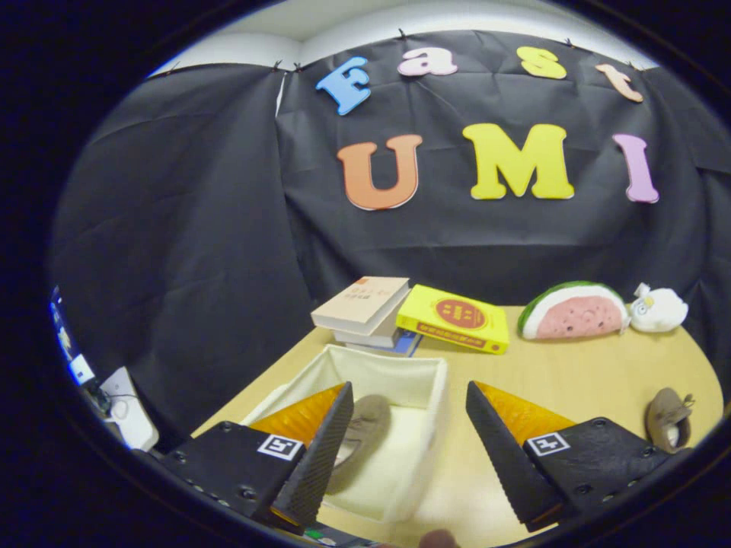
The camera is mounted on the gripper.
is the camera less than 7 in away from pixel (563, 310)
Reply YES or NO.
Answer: NO
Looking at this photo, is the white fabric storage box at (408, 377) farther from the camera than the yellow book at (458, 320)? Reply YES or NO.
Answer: NO
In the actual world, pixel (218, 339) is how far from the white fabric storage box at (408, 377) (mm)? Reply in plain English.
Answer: The segment joining pixel (218, 339) and the white fabric storage box at (408, 377) has a length of 812 mm.
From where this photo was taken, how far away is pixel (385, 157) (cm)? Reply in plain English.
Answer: The range from the camera to pixel (385, 157) is 80.4 cm.
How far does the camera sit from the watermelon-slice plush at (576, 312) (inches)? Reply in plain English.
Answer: The camera sees the watermelon-slice plush at (576, 312) at a depth of 15.8 in.
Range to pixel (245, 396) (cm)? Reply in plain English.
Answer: Pixel (245, 396) has a depth from the camera of 45.7 cm.
